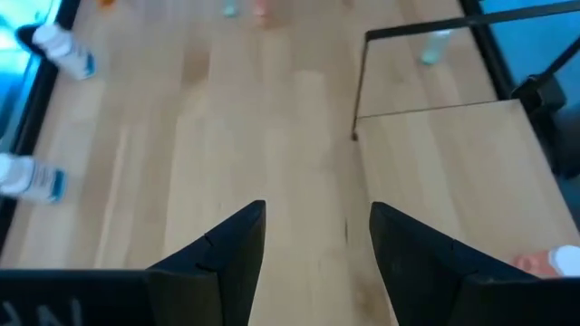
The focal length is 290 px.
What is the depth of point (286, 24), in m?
0.509
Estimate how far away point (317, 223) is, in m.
0.372
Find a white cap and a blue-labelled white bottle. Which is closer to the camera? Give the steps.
White cap: pixel (565, 256), depth ≈ 23.1 cm
Blue-labelled white bottle: pixel (33, 181), depth ≈ 38.8 cm
Depths: 23.1 < 38.8
Closer to the camera: white cap
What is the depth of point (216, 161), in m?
0.424
